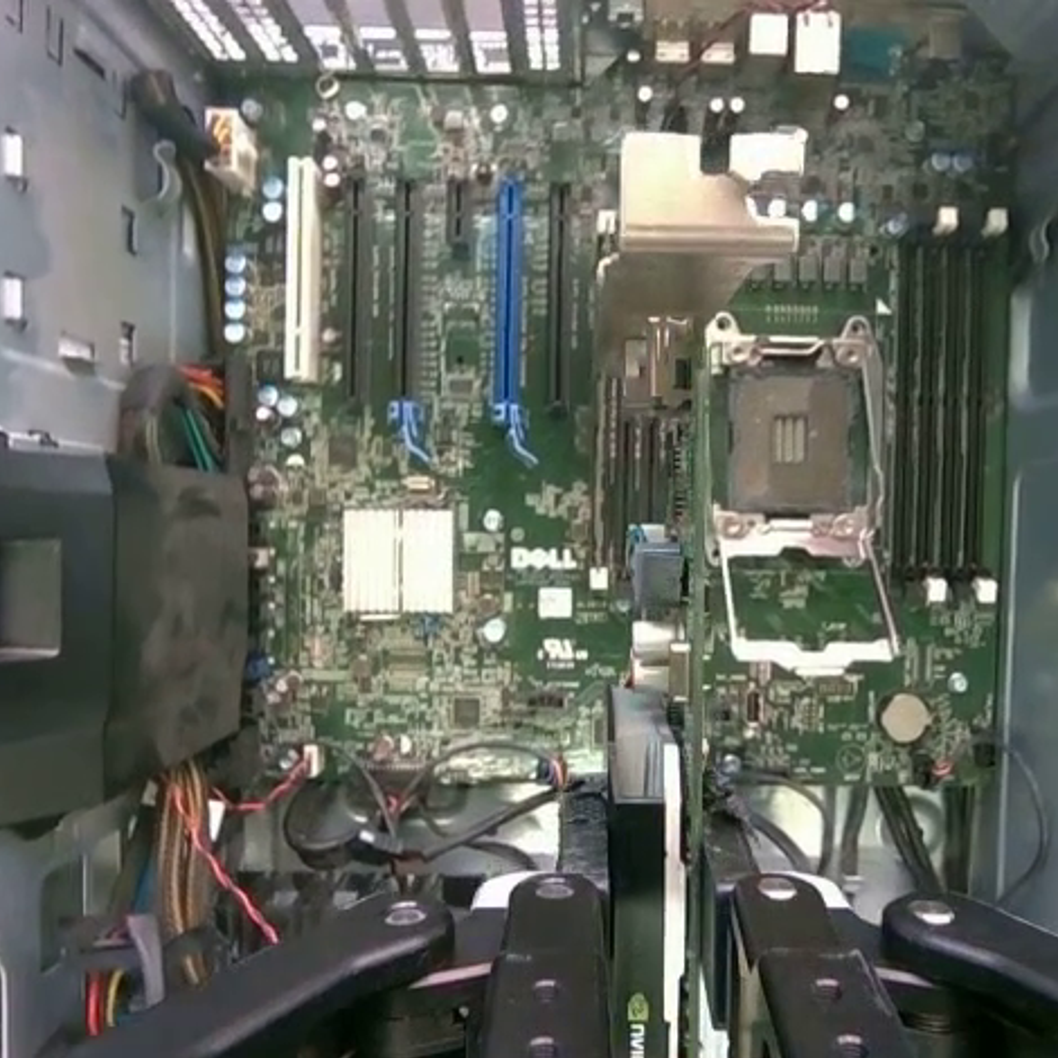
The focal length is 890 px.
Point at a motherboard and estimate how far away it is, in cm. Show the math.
Position in the image: (590, 437)
Edges: (255, 388), (1002, 404)
Apparent size = √((1002 − 255)² + (404 − 388)²) = 747 px
Real size ≈ 30.4 cm
Depth = focal length × real size ÷ apparent size = 890 × 30.4 ÷ 747 = 36.2 cm
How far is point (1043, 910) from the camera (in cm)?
33.1
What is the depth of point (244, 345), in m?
0.36
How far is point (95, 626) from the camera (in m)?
0.24
